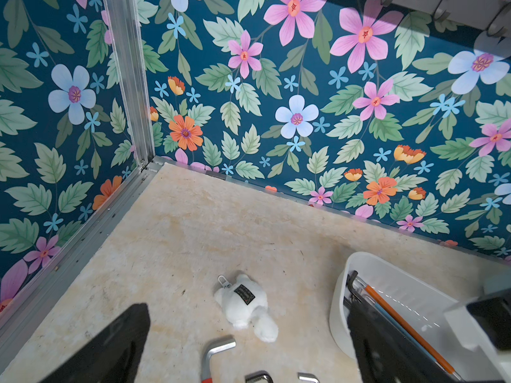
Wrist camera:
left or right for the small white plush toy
It's left for the small white plush toy.

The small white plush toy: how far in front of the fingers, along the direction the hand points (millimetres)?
About 156 millimeters, forward only.

